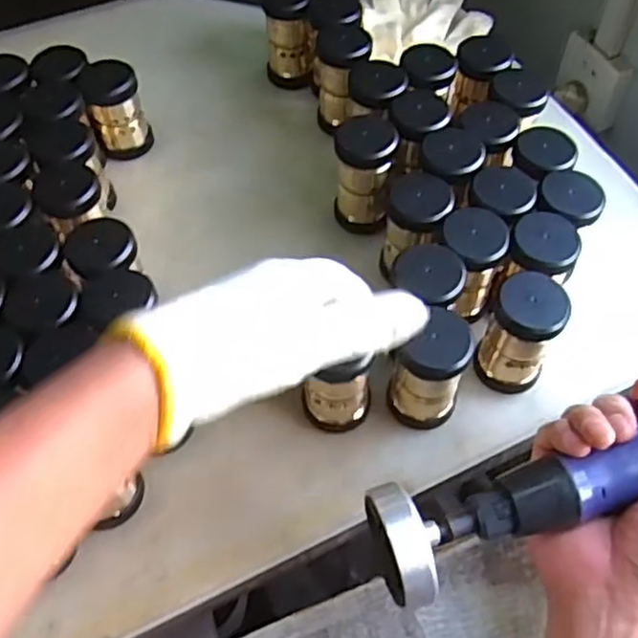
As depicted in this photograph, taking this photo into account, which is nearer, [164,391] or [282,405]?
[164,391]

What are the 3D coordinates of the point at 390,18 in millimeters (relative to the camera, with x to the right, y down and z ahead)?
(73, -304, 694)

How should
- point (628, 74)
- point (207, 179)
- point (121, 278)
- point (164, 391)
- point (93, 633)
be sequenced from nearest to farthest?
point (164, 391) < point (93, 633) < point (121, 278) < point (207, 179) < point (628, 74)

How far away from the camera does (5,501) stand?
276 millimetres

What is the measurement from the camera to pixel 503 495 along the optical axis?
1.219 ft

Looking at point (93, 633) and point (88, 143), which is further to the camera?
point (88, 143)

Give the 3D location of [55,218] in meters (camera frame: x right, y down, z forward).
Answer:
(-0.180, -0.069, 0.481)

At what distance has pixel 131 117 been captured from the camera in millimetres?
578

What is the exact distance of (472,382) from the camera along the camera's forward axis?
488mm

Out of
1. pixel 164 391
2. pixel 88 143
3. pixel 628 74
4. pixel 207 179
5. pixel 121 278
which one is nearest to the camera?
pixel 164 391

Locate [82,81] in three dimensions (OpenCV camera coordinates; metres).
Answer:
(-0.189, -0.190, 0.557)

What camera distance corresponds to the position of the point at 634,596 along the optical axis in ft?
1.151

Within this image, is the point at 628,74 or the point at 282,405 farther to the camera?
the point at 628,74

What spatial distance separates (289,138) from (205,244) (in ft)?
0.452

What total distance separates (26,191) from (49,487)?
0.920 feet

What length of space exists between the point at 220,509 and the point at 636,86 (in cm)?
60.1

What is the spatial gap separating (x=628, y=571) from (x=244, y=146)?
444 millimetres

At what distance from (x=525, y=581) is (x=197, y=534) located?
0.655ft

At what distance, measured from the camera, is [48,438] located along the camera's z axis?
285 millimetres

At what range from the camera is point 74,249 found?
0.467m

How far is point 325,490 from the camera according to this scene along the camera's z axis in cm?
45.3

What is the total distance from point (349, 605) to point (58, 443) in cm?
21.0

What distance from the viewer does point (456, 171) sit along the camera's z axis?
1.577 feet
